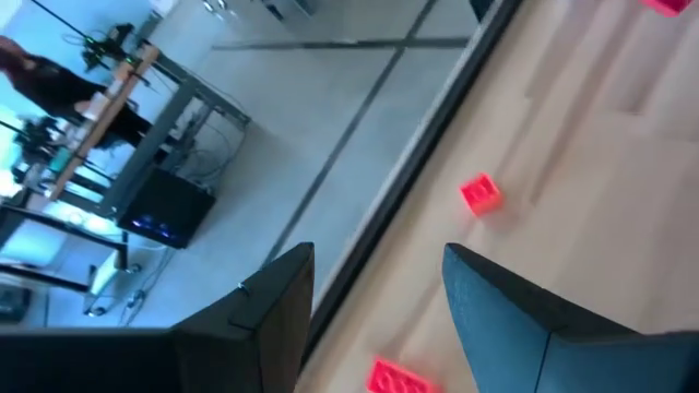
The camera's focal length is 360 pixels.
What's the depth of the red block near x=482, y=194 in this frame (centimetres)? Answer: The red block near x=482, y=194 lies at roughly 35.0 centimetres from the camera.
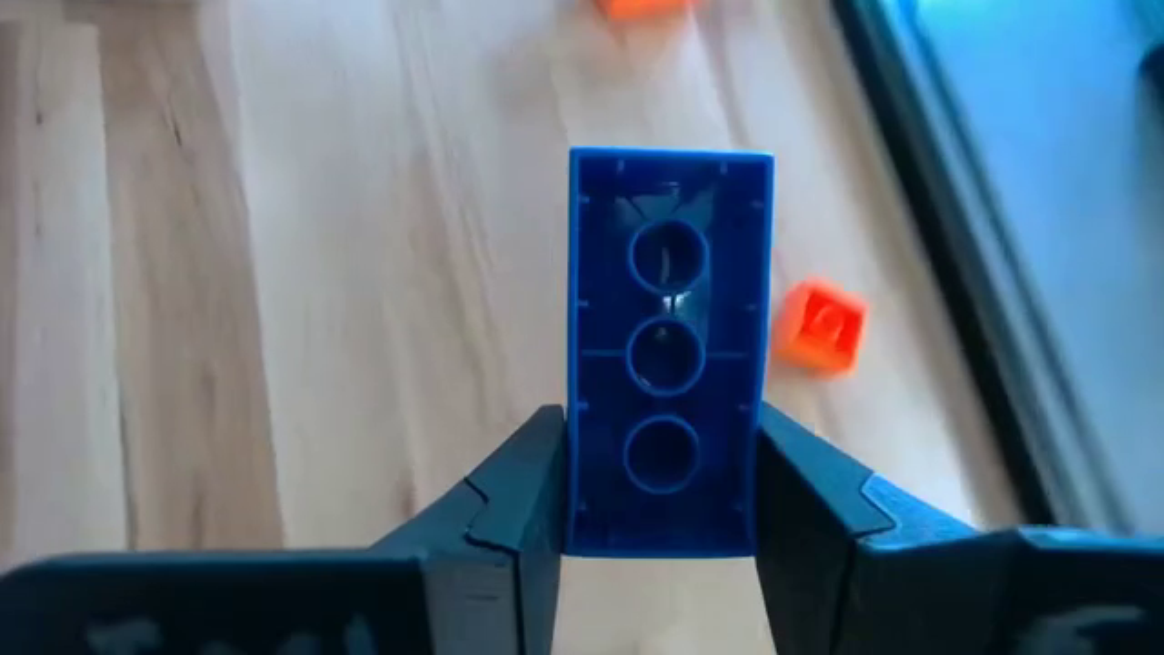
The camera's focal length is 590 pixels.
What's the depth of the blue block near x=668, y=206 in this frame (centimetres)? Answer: The blue block near x=668, y=206 lies at roughly 9.3 centimetres from the camera.
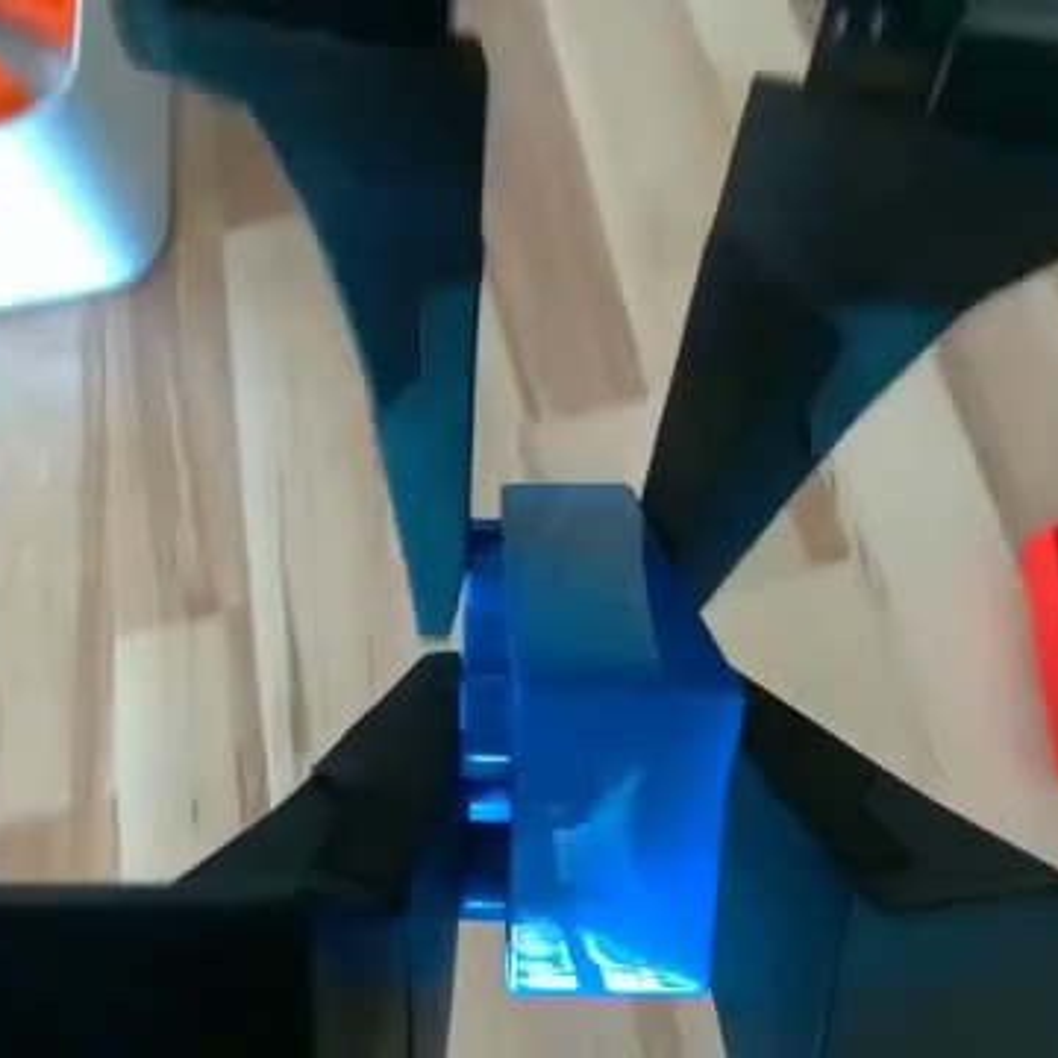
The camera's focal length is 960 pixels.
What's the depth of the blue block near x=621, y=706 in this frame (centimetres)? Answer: The blue block near x=621, y=706 lies at roughly 7.7 centimetres from the camera.
